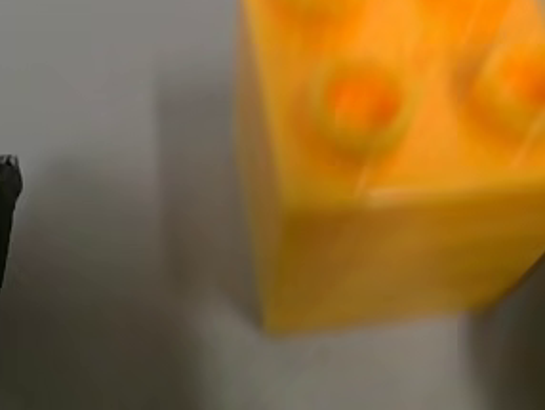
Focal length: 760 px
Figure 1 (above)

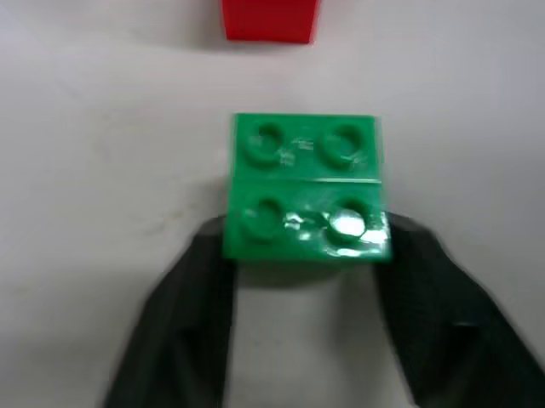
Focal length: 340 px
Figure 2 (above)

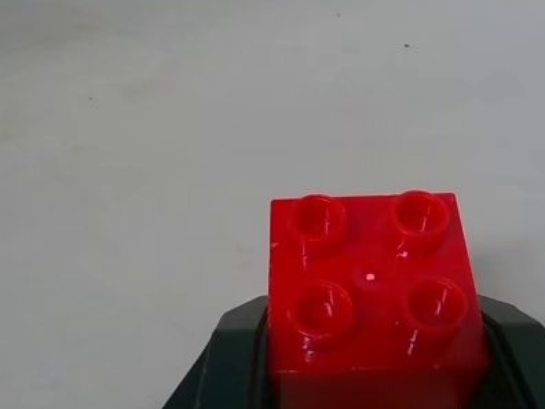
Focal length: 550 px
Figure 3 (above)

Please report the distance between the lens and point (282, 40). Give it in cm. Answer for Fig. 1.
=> 7.6 cm
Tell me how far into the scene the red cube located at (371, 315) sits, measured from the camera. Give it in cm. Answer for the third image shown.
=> 7.3 cm
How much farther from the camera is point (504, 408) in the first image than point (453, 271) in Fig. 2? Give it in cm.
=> 2.5 cm
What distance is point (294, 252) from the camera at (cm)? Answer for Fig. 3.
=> 8.3 cm
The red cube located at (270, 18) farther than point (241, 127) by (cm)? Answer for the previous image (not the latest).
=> 2.1 cm
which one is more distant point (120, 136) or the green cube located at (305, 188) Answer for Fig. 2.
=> point (120, 136)
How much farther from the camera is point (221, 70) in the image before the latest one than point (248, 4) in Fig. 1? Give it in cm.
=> 3.3 cm
